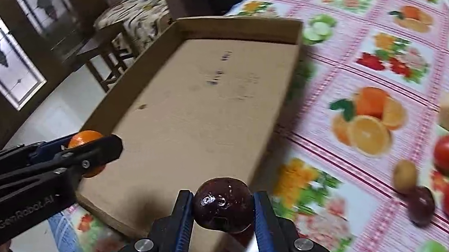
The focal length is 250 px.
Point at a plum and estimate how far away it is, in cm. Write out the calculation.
Pixel: (223, 209)
Edge pixels: (193, 205), (253, 205)
Size in pixels = 253 - 193 = 60 px
Real size: about 2.8 cm
Distance = focal length * real size / size in pixels = 250 * 2.8 / 60 = 11.7 cm
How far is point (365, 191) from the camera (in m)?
0.177
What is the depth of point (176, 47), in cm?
37.8
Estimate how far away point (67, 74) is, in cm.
261.1
